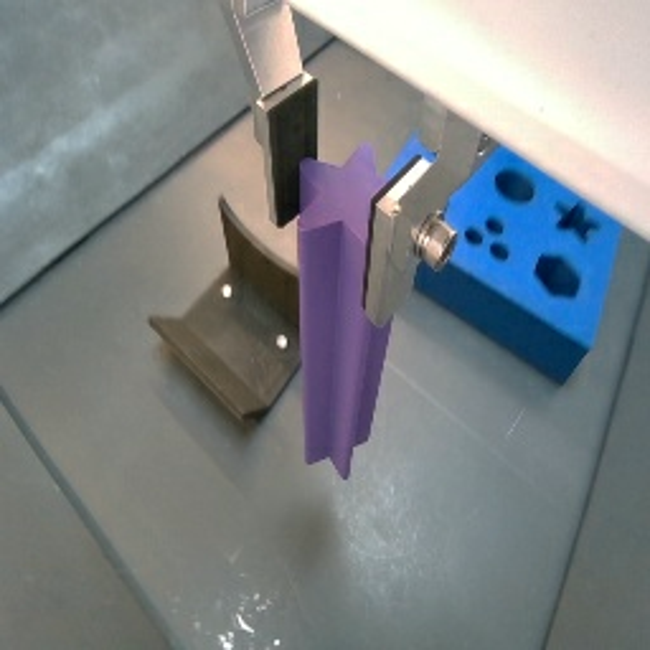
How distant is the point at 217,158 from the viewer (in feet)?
1.705

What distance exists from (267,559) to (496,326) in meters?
0.264

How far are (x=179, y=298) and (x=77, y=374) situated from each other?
109 millimetres

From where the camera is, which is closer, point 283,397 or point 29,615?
point 29,615

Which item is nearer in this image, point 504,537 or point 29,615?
point 29,615

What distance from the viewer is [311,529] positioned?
12.45 inches

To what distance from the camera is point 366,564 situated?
305 mm

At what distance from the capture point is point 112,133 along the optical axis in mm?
469

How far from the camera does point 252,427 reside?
0.354 meters

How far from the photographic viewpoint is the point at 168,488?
329 mm

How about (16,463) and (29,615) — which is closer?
(29,615)

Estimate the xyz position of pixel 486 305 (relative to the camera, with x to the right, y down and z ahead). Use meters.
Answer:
(0.162, -0.014, 0.380)

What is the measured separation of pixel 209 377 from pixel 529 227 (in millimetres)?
330

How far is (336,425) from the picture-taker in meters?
0.213

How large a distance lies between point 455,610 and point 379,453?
0.342ft

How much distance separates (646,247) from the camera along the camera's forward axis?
0.457 meters

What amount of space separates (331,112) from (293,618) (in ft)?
1.579

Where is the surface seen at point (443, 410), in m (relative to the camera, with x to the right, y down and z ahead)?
(0.115, 0.059, 0.363)

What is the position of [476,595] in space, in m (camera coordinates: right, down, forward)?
(0.119, 0.153, 0.296)

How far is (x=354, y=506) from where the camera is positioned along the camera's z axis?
325mm

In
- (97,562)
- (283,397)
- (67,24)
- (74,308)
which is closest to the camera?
(97,562)

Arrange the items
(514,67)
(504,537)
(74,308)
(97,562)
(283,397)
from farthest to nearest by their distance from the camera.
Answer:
(74,308), (283,397), (504,537), (97,562), (514,67)

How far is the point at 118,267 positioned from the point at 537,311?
1.399ft
